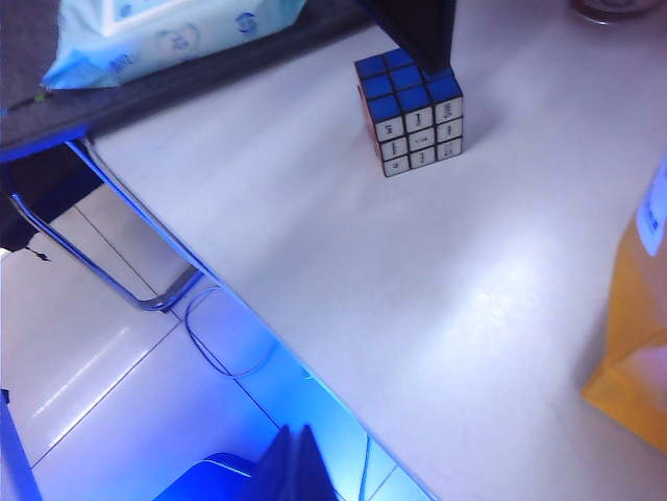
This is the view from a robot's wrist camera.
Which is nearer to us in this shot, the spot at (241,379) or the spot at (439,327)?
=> The spot at (439,327).
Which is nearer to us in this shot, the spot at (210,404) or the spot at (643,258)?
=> The spot at (643,258).
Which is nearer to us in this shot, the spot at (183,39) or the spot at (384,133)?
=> The spot at (384,133).
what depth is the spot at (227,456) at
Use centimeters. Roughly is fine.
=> 101cm.
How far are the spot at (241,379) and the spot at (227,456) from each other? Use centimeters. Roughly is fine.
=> 17cm.
